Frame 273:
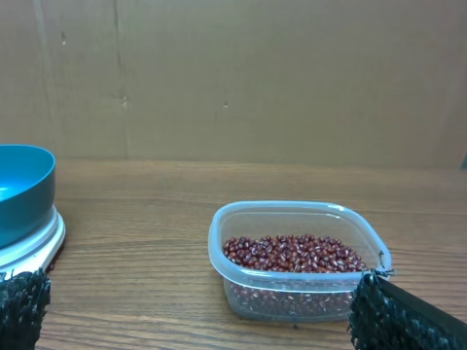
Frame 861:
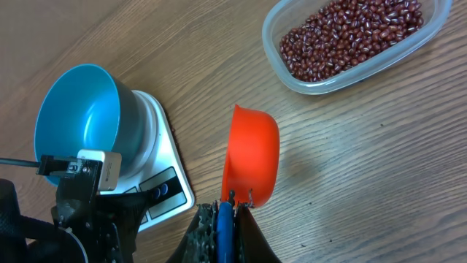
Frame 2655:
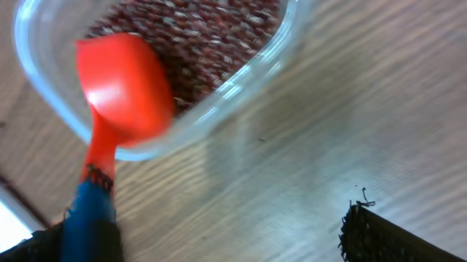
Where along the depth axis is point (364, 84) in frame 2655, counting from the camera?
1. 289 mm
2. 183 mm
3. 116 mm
2
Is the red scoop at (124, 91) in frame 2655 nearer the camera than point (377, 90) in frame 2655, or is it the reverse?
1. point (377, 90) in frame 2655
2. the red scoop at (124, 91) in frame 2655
2
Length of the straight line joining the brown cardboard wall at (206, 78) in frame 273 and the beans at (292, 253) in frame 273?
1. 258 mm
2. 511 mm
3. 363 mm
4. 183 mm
3
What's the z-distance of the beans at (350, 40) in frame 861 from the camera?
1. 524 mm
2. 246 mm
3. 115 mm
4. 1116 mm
2
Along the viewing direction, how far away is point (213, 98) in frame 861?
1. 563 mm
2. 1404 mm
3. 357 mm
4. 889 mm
3
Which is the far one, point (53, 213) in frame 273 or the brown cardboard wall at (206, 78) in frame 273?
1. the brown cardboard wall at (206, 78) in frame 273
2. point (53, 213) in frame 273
1
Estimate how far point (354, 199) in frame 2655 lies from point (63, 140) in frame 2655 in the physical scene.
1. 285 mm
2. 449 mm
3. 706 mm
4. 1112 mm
1
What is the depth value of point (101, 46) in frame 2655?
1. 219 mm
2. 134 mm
2
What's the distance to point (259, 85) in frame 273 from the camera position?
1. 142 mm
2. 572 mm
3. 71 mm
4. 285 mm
2
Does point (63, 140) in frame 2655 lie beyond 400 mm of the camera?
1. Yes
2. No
2
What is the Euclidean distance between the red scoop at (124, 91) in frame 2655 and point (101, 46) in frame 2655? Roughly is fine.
29 mm
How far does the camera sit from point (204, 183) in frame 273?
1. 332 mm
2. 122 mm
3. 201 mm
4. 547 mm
4
